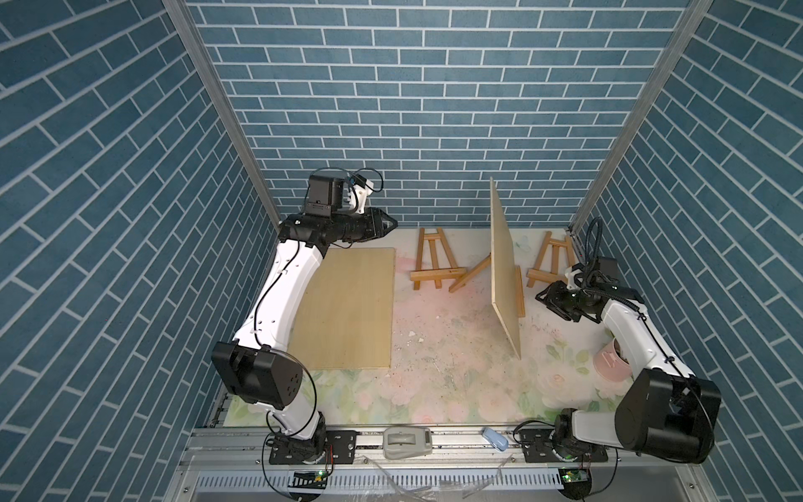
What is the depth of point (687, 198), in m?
0.756
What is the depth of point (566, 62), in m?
0.811
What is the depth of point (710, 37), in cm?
70.1
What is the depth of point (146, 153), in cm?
63.9
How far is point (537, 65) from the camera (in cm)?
81.6
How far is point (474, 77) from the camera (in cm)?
83.5
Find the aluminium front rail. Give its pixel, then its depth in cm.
(235, 464), 73.1 cm
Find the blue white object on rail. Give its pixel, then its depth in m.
(499, 441), 0.744 m
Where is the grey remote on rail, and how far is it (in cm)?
(400, 443), 71.9 cm
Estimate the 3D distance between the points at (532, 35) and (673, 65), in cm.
38.2
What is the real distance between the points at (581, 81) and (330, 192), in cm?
76.4
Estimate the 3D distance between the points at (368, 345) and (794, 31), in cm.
110.5
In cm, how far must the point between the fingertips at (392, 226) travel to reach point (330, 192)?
20.5
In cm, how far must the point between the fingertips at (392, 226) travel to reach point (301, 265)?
30.0
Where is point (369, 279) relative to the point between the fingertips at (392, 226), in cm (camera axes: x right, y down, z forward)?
-10.4, 15.3, 30.5
